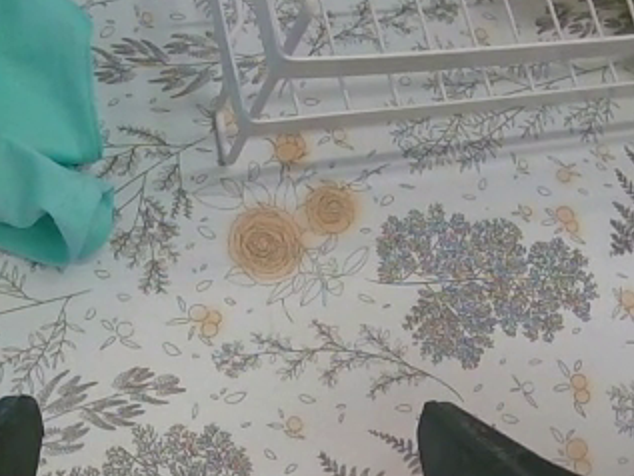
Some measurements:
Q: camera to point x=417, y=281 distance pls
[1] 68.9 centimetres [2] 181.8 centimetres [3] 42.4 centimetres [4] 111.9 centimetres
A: [3]
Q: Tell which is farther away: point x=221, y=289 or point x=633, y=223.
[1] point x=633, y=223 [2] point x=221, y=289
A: [1]
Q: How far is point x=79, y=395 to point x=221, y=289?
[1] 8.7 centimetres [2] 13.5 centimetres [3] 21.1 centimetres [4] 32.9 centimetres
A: [1]
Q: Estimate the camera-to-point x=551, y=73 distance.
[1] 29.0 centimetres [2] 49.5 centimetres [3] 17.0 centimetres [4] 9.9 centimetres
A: [2]
